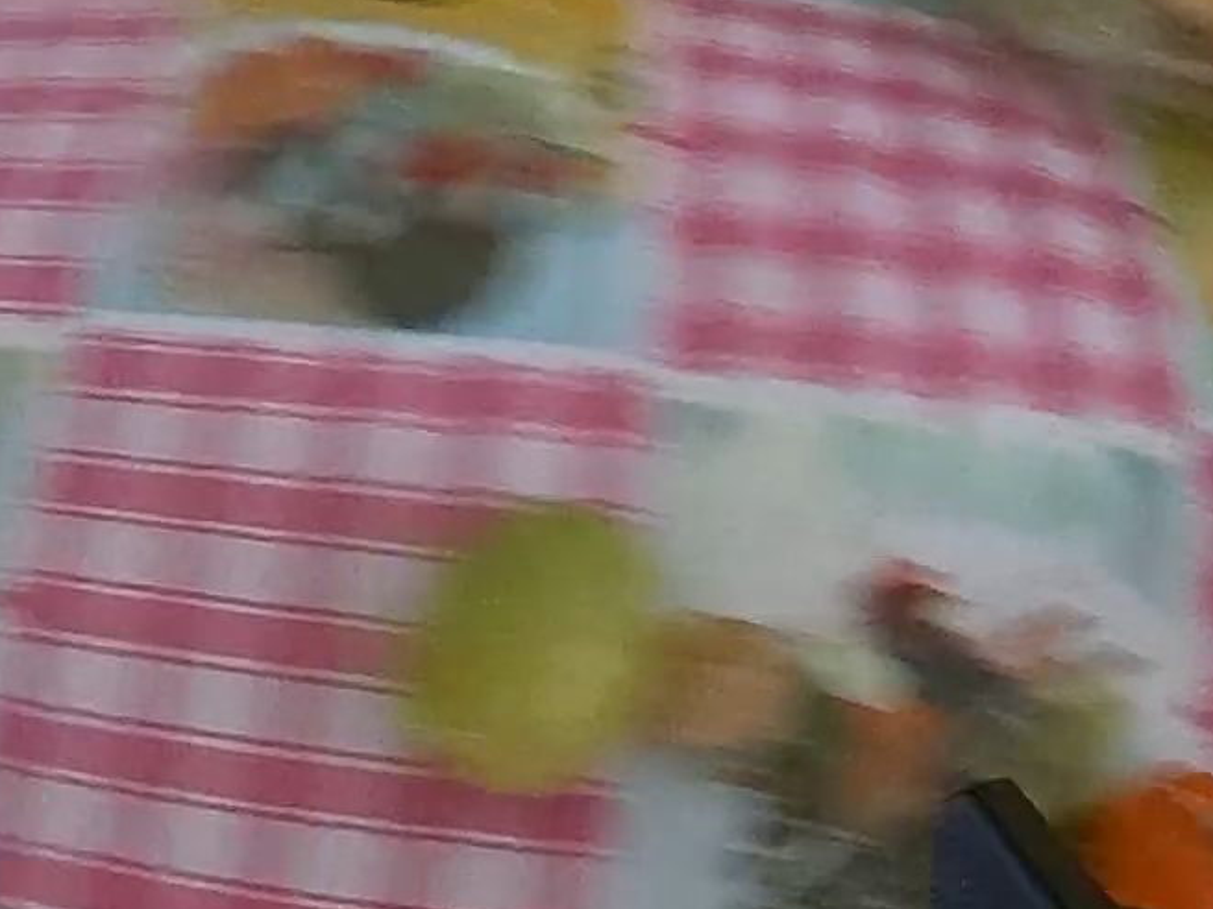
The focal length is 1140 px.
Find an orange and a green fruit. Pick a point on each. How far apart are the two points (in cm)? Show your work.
Orange: pixel (1171, 843), depth ≈ 16.1 cm
Green fruit: pixel (535, 634), depth ≈ 17.7 cm
Difference across the image ≈ 12.0 cm
Depth difference = 17.7 − 16.1 = 1.6 cm
Distance = √(difference across the image² + depth difference²) = √(12.0² + 1.6²) = 12.1 cm
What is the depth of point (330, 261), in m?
0.245
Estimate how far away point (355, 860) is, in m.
0.195
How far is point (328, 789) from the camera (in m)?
0.201
